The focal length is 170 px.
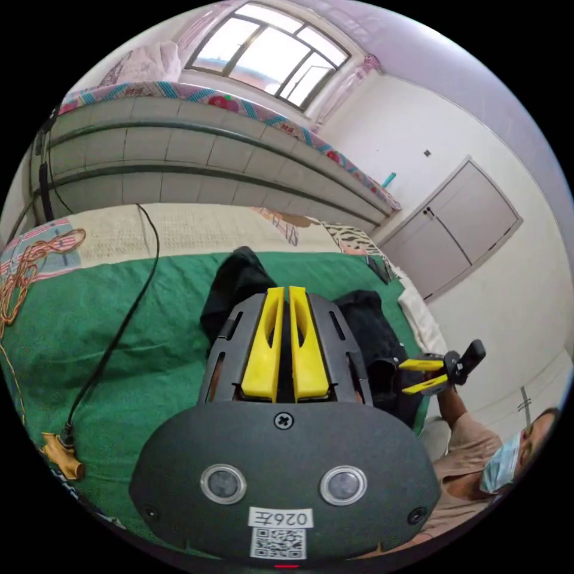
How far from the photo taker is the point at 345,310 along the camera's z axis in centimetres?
44.4

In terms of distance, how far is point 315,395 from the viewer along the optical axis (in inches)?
2.41

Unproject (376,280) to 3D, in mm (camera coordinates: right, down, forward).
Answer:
(392, -48, 705)

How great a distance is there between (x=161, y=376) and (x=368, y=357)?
17.29 inches

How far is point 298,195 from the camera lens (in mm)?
1113

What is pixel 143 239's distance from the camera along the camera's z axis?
258 mm

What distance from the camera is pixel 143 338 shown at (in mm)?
180

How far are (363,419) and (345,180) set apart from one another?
1499 mm

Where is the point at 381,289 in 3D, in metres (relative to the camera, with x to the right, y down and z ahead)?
(0.402, -0.007, 0.684)

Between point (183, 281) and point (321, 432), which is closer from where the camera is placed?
point (321, 432)

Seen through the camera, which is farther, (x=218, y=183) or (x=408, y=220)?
(x=408, y=220)

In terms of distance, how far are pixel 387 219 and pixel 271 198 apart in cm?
190.0

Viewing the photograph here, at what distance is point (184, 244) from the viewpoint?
1.022 ft

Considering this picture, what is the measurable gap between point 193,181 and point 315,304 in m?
0.979

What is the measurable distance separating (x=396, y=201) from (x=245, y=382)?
2589 mm

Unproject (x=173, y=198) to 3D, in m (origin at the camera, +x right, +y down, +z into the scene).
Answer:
(-0.643, -0.506, 0.705)

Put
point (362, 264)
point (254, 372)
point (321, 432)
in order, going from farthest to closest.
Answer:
point (362, 264)
point (254, 372)
point (321, 432)

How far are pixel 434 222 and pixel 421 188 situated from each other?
0.499m

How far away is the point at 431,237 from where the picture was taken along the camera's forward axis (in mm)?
1677

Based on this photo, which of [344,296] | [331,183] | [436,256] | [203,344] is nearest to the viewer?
[203,344]

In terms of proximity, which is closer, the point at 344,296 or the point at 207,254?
the point at 207,254

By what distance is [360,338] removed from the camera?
40.9 cm

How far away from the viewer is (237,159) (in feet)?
2.278
